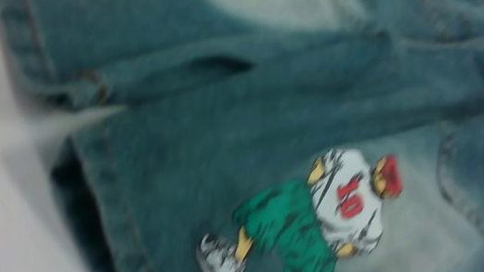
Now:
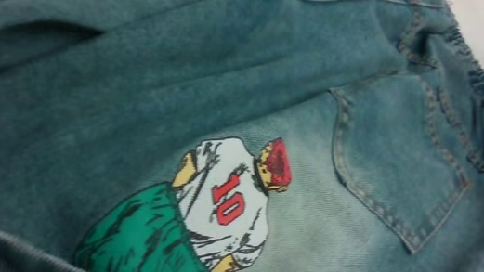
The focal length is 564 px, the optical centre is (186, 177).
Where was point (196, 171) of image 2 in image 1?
[325, 172]
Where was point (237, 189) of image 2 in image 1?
[357, 191]
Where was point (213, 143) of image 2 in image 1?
[338, 151]
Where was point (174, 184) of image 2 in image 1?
[308, 180]
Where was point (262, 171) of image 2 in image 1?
[377, 179]
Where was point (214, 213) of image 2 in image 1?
[338, 208]
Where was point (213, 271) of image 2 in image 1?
[338, 253]
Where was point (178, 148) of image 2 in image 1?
[309, 155]
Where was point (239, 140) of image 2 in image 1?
[359, 151]
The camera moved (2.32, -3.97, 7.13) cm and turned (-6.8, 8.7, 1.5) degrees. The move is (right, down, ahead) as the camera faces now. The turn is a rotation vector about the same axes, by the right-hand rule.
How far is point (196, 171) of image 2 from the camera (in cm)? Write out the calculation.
In image 1: (325, 172)
Lens distortion: small
With the camera's turn undone = (325, 172) rotated by (6.8, -8.7, -1.5) degrees = (236, 103)
Disparity in y = 103 - 171 = -68 px
Pixels from centre = 103 - 177 = -74 px
Depth = (focal length * move down - pixels from centre * move ahead) / disparity = (564 * (-3.97) - (-74) * 7.13) / (-68) = (-2239.08 - (-527.62)) / (-68) = -1711.46 / (-68) = 25.2 cm
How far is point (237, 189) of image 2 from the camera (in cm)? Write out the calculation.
In image 1: (357, 191)
Lens distortion: small
With the camera's turn undone = (357, 191) rotated by (6.8, -8.7, -1.5) degrees = (267, 121)
Disparity in y = 121 - 189 = -68 px
Pixels from centre = 121 - 177 = -56 px
Depth = (focal length * move down - pixels from centre * move ahead) / disparity = (564 * (-3.97) - (-56) * 7.13) / (-68) = (-2239.08 - (-399.28)) / (-68) = -1839.8 / (-68) = 27.1 cm
